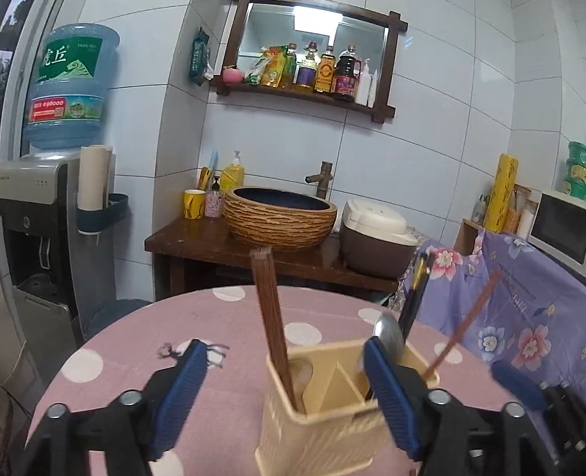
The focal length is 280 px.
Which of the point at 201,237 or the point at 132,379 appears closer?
the point at 132,379

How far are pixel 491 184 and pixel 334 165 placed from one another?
0.85 metres

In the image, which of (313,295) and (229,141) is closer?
(313,295)

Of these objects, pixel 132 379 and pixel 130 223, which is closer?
pixel 132 379

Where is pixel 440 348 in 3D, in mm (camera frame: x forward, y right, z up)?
(498, 313, -223)

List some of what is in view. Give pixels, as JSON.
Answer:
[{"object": "mirror", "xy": [315, 31]}]

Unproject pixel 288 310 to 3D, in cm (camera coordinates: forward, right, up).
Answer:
(55.3, -0.8, -14.5)

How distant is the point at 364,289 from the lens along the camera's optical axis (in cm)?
82.7

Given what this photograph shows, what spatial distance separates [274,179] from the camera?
118.1 cm

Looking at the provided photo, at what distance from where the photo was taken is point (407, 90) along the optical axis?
41.60 inches

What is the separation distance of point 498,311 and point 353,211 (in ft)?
2.27

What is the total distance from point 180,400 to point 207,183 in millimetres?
1115

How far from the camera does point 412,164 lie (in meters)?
1.16

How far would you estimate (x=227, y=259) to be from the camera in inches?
31.05

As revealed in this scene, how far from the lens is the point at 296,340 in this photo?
46.3 cm

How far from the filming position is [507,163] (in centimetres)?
93.0

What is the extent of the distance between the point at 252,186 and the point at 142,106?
53.1cm

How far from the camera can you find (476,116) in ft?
3.51
